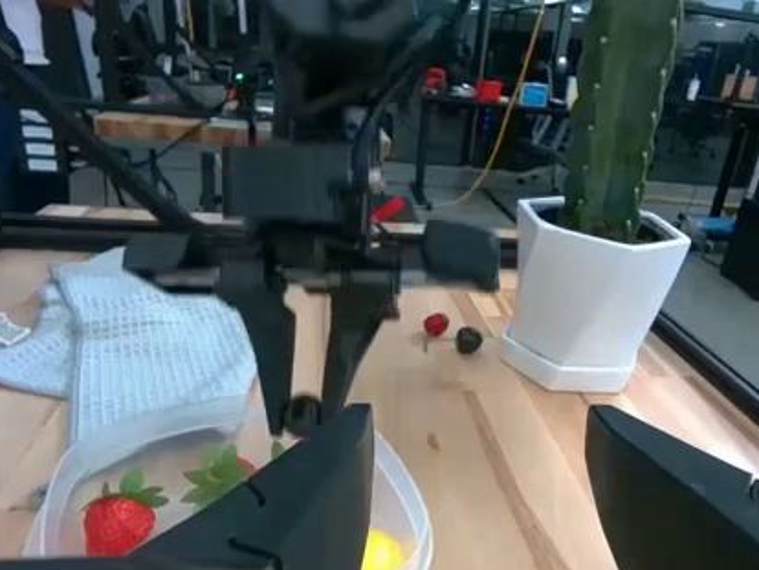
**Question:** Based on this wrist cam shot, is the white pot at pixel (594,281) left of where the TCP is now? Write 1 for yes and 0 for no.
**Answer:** 0

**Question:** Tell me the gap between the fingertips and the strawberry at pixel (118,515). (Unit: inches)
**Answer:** 9.9 in.

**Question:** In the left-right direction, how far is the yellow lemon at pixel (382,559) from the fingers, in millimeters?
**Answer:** 34 mm left.

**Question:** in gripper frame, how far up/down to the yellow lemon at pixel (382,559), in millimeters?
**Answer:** 124 mm down.

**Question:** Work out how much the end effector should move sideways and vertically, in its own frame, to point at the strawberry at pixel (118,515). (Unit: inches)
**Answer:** 6.5 in left, 5.1 in down.

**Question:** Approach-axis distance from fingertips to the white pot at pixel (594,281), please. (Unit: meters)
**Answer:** 0.331 m.

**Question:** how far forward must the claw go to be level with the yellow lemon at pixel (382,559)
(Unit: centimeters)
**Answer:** 10.4 cm.

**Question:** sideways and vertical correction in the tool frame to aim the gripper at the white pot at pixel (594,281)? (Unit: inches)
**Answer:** 4.1 in right, 2.7 in down.

